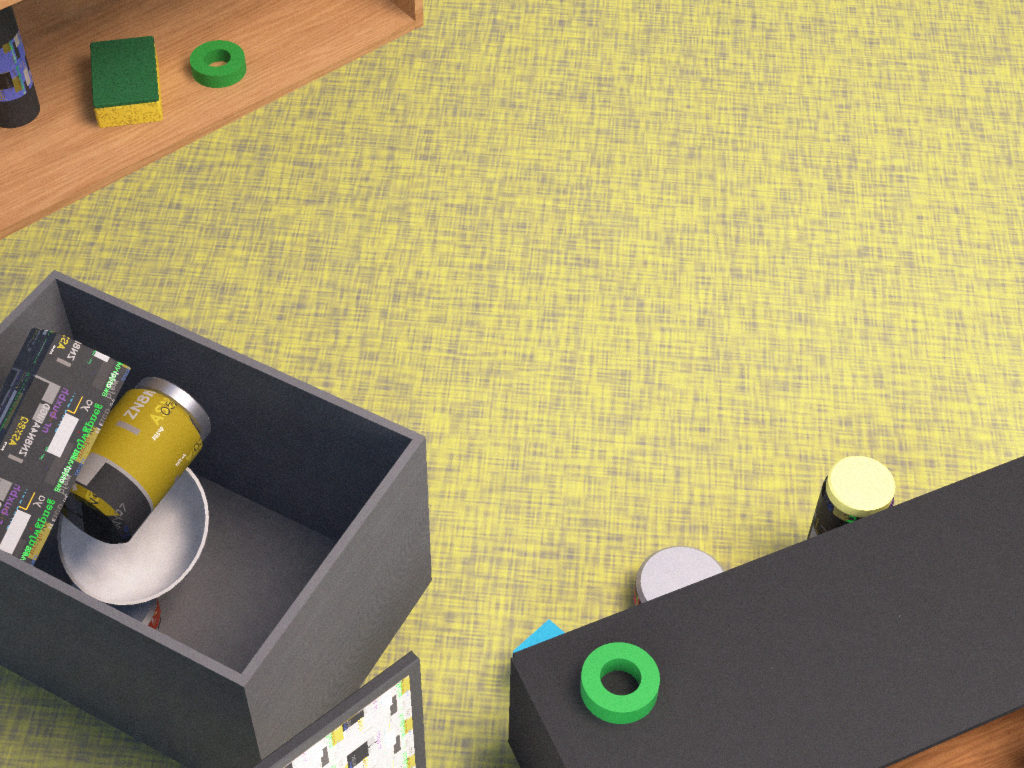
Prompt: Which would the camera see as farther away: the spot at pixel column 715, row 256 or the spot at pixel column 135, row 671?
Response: the spot at pixel column 715, row 256

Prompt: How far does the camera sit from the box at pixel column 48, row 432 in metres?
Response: 1.25 m

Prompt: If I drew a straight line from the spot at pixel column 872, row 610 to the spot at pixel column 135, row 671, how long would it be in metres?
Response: 0.59 m

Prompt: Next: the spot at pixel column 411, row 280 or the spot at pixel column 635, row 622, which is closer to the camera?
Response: the spot at pixel column 635, row 622

